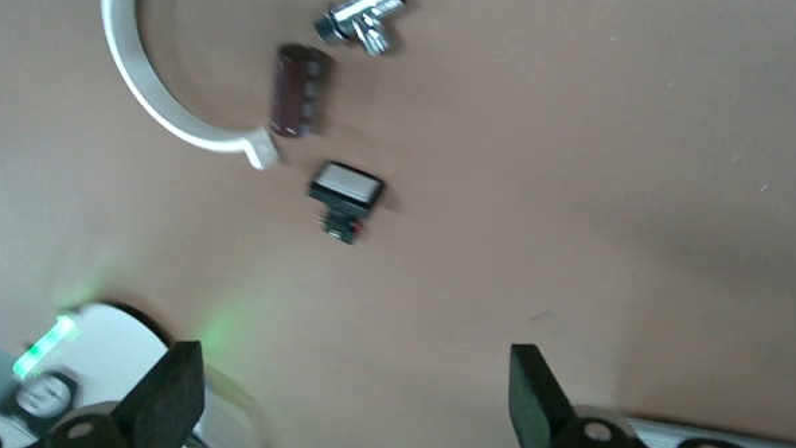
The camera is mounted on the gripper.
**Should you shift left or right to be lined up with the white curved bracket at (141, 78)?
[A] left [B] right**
A

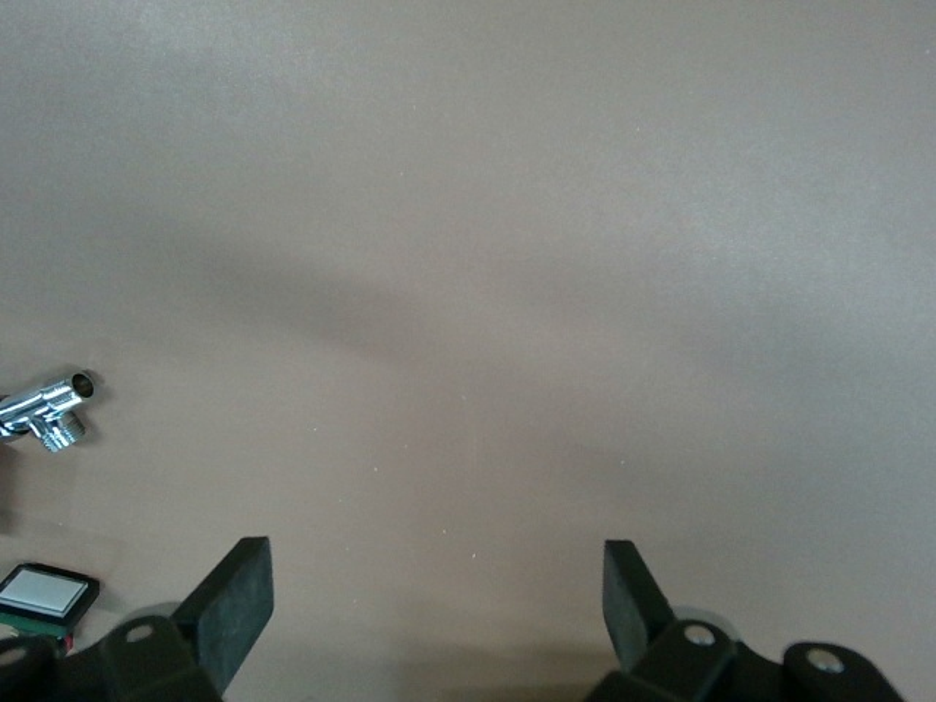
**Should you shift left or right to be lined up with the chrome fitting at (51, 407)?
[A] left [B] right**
A

